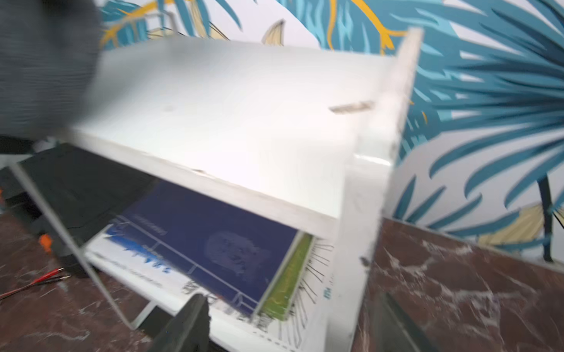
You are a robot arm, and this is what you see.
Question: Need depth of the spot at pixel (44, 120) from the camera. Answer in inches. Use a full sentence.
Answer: The spot at pixel (44, 120) appears at a camera distance of 5.5in.

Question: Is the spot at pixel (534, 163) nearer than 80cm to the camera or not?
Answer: yes

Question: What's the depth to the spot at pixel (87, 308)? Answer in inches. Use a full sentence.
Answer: The z-distance from the camera to the spot at pixel (87, 308) is 17.2in.

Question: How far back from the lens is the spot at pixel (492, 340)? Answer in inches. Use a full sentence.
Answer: Measured from the camera, the spot at pixel (492, 340) is 14.9in away.

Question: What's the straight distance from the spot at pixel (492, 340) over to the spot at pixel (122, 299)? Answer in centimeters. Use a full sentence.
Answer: The actual distance between the spot at pixel (492, 340) and the spot at pixel (122, 299) is close to 56.5cm.

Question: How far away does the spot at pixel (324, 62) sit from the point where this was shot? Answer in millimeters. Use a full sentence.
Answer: In camera coordinates, the spot at pixel (324, 62) has a depth of 219mm.

